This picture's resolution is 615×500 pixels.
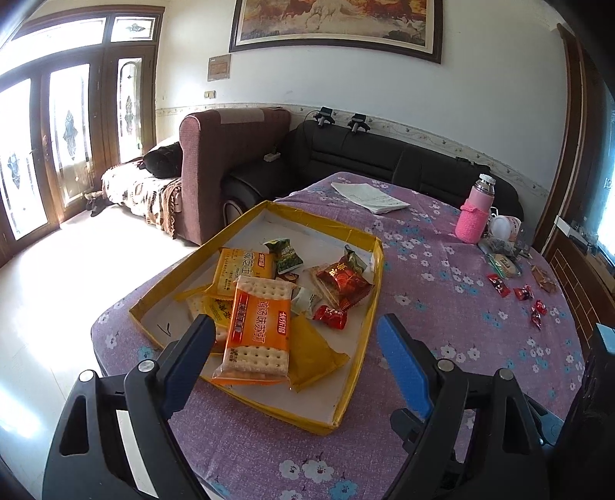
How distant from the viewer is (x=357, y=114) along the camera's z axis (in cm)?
153.8

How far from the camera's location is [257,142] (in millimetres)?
1551

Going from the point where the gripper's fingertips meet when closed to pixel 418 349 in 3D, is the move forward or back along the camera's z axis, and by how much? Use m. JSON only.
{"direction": "back", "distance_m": 0.050}

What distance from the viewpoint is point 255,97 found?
1.88m

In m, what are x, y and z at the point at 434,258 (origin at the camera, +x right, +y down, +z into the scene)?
(0.283, 0.013, 0.427)

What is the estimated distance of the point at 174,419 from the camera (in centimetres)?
15.6

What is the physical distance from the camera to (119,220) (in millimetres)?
1793

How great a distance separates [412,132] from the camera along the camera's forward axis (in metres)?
1.46

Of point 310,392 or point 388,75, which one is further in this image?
point 388,75

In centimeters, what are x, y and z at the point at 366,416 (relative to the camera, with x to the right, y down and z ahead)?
(6.9, 16.1, 18.4)

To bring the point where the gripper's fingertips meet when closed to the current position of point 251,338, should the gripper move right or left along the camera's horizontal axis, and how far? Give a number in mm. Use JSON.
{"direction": "left", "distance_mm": 39}

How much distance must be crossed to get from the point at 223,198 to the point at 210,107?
1467 mm

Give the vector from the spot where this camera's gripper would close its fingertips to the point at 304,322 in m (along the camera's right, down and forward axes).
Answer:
(0.009, 0.038, 0.111)

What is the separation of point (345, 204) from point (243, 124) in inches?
44.88

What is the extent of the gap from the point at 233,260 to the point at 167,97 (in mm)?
3280

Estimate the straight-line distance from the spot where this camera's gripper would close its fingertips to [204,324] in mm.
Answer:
51

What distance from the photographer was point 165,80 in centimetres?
216.2

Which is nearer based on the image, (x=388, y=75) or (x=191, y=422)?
(x=191, y=422)

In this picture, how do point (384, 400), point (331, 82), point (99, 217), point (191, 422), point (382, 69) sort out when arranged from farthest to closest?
point (99, 217) → point (331, 82) → point (382, 69) → point (384, 400) → point (191, 422)

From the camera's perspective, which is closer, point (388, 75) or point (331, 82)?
point (388, 75)

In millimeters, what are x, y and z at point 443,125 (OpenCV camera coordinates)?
(1094, -934, 1319)

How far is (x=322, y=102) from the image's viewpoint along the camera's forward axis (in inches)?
65.41

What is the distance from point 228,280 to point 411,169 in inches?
60.13

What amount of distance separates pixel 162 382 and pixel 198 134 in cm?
134.7

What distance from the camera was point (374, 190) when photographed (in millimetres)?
706

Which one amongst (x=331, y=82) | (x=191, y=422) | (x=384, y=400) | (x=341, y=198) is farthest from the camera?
(x=331, y=82)

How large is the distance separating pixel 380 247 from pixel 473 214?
33.7 cm
